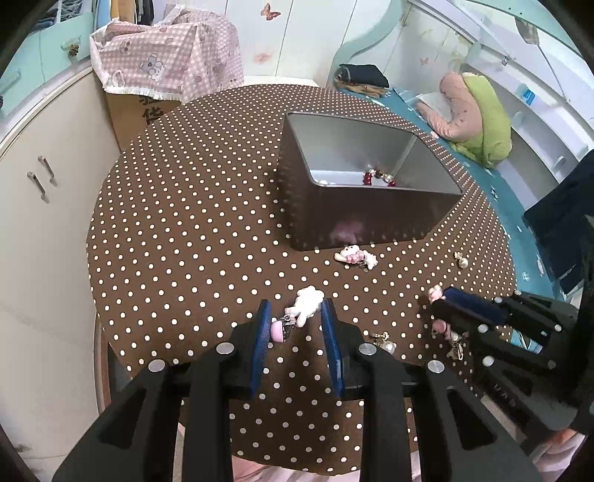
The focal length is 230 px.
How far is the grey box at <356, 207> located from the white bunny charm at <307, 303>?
Around 69 mm.
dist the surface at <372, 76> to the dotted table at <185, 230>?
They're about 1600 mm apart.
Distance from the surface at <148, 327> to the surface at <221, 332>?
I'd say 54 mm.
